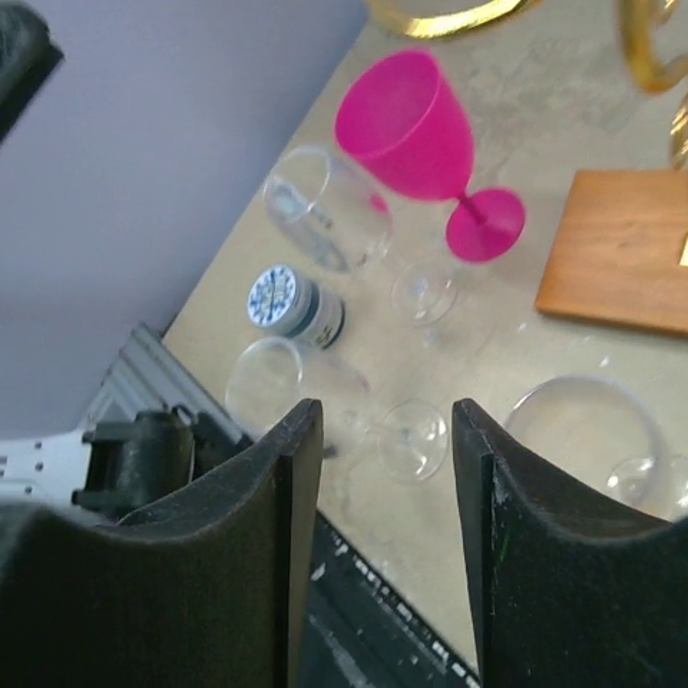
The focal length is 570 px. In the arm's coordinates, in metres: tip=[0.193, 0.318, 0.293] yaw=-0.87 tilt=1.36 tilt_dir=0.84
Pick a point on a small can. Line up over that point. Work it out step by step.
Small can: at (288, 304)
Where the gripper would land: (614, 525)
Gap right in the image ≈ -0.229 m
Gap up in the image ≈ 0.194 m
Image right, in the arm's axes = (cos(yaw), sin(yaw)) = (cos(-0.87), sin(-0.87)) = (0.645, -0.764)
Image up, in the arm's axes = (-sin(yaw), cos(yaw)) = (0.764, 0.645)
Move = gap right × image right + gap up × image up = -0.229 × (0.645, -0.764) + 0.194 × (0.764, 0.645) = (0.001, 0.300) m
New position = tip + move = (0.193, 0.318) + (0.001, 0.300) = (0.194, 0.618) m
Length of the move = √(0.001² + 0.300²) = 0.300 m
Already lined up (within 0.02 m)? 0.300 ≥ 0.02, so no
